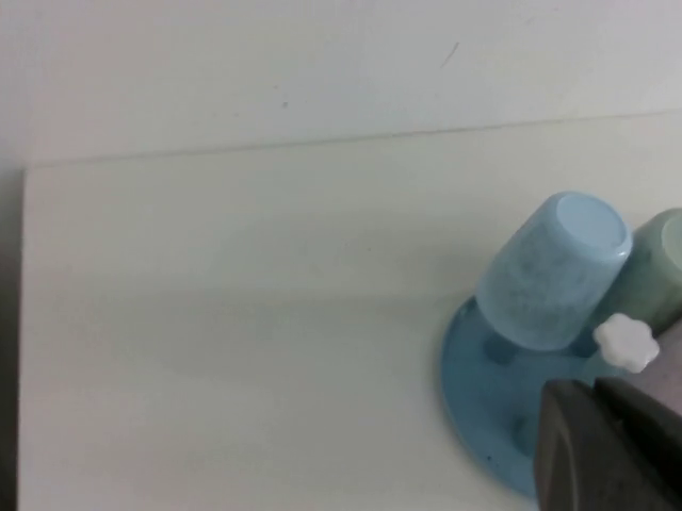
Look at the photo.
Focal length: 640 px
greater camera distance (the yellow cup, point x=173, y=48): no yellow cup in view
